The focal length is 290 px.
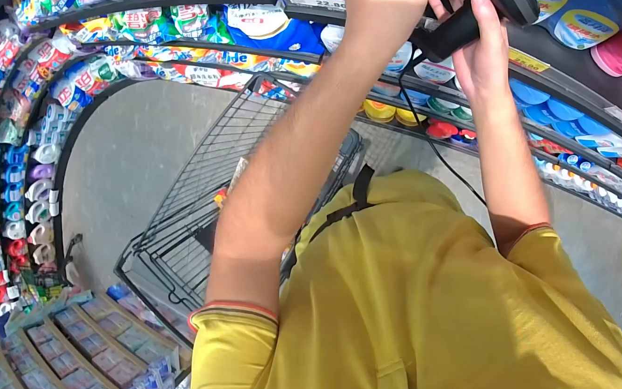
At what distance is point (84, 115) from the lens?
71.70 inches

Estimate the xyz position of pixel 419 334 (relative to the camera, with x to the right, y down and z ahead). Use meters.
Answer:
(0.084, 0.114, 0.201)

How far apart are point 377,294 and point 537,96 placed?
0.488 metres

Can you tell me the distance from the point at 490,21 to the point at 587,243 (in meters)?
1.980

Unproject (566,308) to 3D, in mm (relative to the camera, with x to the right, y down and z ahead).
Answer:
(220, 106, 162)

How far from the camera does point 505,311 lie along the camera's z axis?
7.29 inches

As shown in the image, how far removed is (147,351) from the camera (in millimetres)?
1273

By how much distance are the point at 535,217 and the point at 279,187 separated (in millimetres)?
323

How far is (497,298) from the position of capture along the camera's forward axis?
199 mm

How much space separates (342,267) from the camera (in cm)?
31.5

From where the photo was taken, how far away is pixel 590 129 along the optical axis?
0.391m

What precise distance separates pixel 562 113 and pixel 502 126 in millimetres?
348

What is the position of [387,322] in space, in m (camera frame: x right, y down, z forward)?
(0.064, 0.111, 0.226)

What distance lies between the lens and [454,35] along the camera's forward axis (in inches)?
10.03

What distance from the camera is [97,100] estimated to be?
176.3 cm

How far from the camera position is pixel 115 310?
1.500 m

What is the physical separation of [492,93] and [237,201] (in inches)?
11.01
